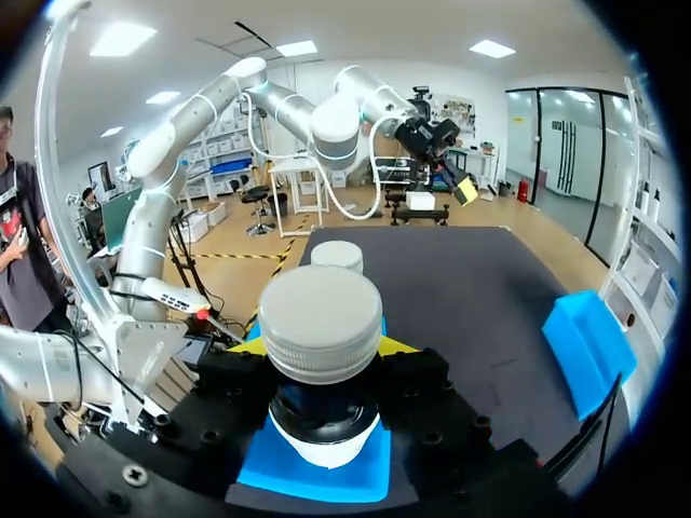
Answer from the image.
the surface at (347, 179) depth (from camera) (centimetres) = 407.6
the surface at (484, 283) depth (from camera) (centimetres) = 42.0
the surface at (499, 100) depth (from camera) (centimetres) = 301.1
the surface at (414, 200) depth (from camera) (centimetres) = 240.7
